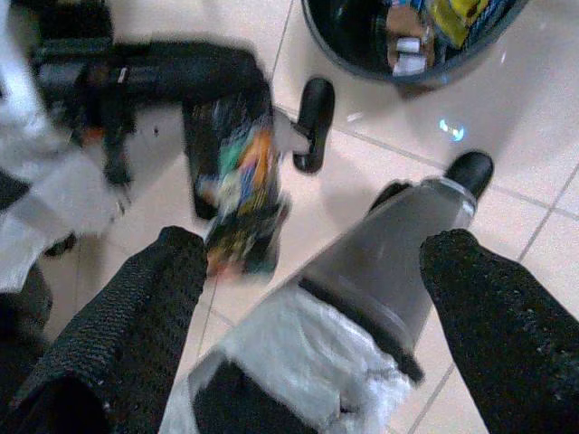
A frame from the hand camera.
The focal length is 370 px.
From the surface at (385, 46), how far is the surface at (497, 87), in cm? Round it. 19
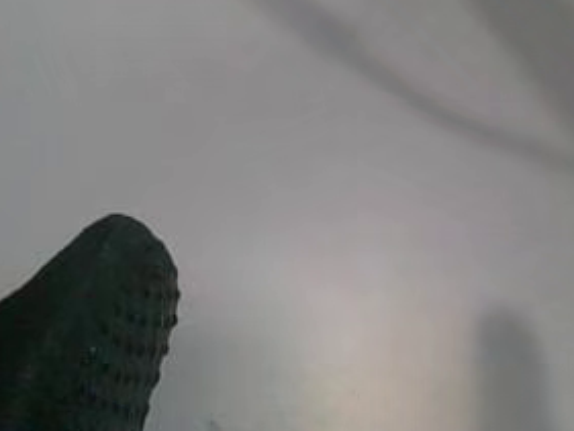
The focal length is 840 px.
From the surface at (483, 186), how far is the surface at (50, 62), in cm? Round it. 10
